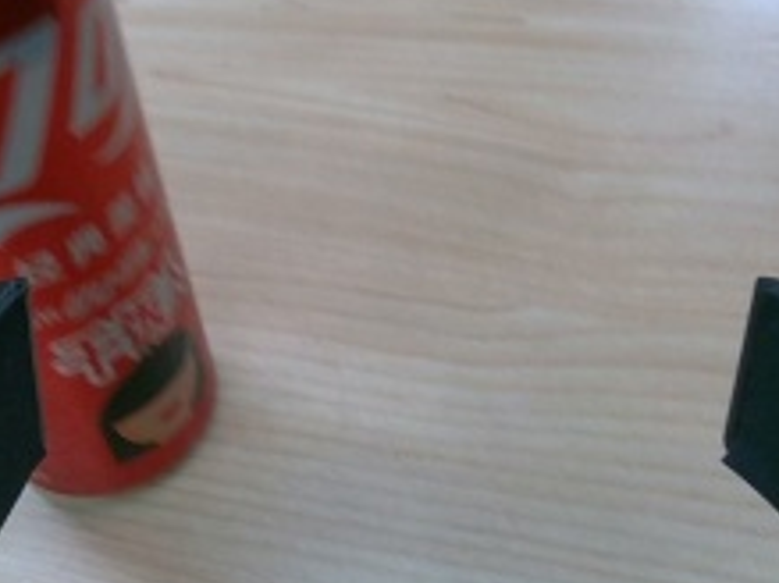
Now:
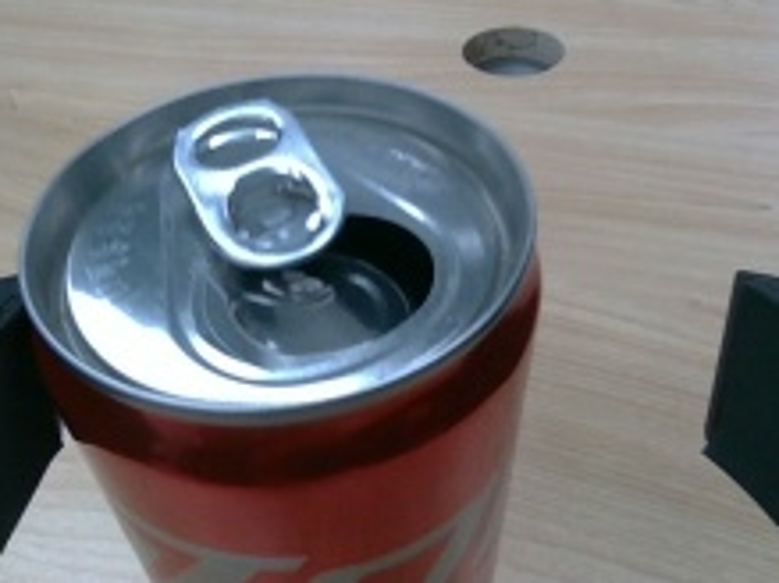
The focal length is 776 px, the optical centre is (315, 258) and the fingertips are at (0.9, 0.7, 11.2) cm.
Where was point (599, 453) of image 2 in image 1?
[350, 213]
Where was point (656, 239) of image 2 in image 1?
[421, 50]
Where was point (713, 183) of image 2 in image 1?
[477, 4]
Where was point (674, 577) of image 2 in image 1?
[401, 297]
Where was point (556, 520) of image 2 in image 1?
[307, 266]
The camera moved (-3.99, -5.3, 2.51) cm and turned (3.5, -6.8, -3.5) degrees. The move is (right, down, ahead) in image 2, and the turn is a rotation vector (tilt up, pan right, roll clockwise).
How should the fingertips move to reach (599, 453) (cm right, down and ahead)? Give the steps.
Same point in image 1: (350, 213)
Lens distortion: small
Corrected for the turn = (350, 213) rotated by (-3.5, 6.8, 3.5) degrees = (444, 265)
Disparity in y = 265 - 453 = -188 px
Pixels from centre = 265 - 258 = 7 px
Depth = (focal length * move down - pixels from centre * move ahead) / disparity = (776 * (-5.3) - 7 * 2.51) / (-188) = (-4112.8 - 17.57) / (-188) = -4130.37 / (-188) = 22.0 cm
Right of the camera = (x - centre x) * depth / focal length = (599 - 315) * 22.0 / 776 = 8.1 cm
Down from the camera = (y - centre y) * depth / focal length = (453 - 258) * 22.0 / 776 = 5.5 cm
From the fingertips = (right, down, depth) - fingertips = (8.1, 5.5, 22.0) - (0.9, 0.7, 11.2) = (7.2, 4.8, 10.8) cm
Is that point where the fingertips would close? no
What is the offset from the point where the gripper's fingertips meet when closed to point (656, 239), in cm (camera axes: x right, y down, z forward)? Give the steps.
Same point in image 1: (421, 50)
Lens distortion: small
Corrected for the turn = (421, 50) rotated by (-3.5, 6.8, 3.5) degrees = (526, 105)
Disparity in y = 105 - 239 = -134 px
Pixels from centre = 105 - 258 = -153 px
Depth = (focal length * move down - pixels from centre * move ahead) / disparity = (776 * (-5.3) - (-153) * 2.51) / (-134) = (-4112.8 - (-384.03)) / (-134) = -3728.77 / (-134) = 27.8 cm
Right of the camera = (x - centre x) * depth / focal length = (656 - 315) * 27.8 / 776 = 12.2 cm
Down from the camera = (y - centre y) * depth / focal length = (239 - 258) * 27.8 / 776 = -0.7 cm
From the fingertips = (right, down, depth) - fingertips = (12.2, -0.7, 27.8) - (0.9, 0.7, 11.2) = (11.3, -1.4, 16.6) cm
Is that point where the fingertips would close? no
